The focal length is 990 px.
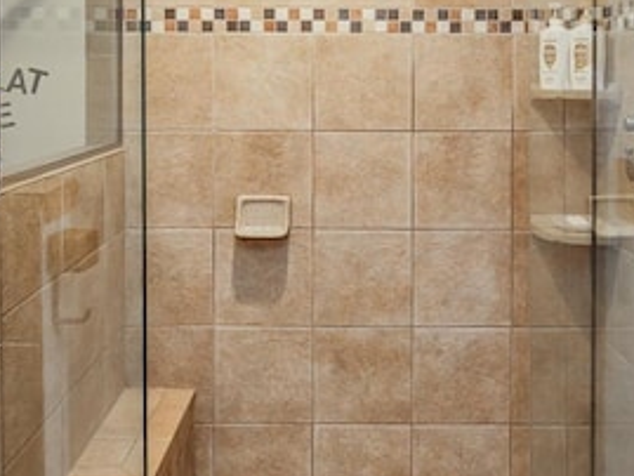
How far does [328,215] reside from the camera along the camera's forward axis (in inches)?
129

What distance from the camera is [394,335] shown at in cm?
330

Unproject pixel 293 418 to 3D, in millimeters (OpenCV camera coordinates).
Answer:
(-79, 611, 3328)

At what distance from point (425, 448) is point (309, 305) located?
63 centimetres

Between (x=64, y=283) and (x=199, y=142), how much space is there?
1356mm

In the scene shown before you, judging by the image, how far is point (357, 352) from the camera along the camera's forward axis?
3305 millimetres

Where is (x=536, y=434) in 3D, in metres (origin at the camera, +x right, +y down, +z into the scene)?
(0.58, 0.52, 2.58)

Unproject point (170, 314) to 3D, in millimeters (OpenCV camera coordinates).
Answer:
(-488, 258, 3311)

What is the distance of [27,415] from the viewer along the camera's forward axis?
194 centimetres

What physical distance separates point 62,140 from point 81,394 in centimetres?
52

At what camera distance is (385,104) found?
3.24 m

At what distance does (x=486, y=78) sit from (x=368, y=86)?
0.39 m

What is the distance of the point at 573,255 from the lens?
2195mm

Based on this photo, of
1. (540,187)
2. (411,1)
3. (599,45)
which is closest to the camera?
(599,45)

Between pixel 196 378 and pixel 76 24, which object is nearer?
pixel 76 24

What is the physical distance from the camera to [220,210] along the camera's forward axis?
10.8ft

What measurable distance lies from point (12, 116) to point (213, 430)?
65.2 inches

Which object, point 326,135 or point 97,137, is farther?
point 326,135

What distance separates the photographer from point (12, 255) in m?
1.93

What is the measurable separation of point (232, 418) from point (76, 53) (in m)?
1.64

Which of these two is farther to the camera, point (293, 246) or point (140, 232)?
point (293, 246)

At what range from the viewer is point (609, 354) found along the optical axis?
1762 millimetres

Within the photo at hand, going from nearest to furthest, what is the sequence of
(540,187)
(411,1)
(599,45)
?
(599,45) → (540,187) → (411,1)
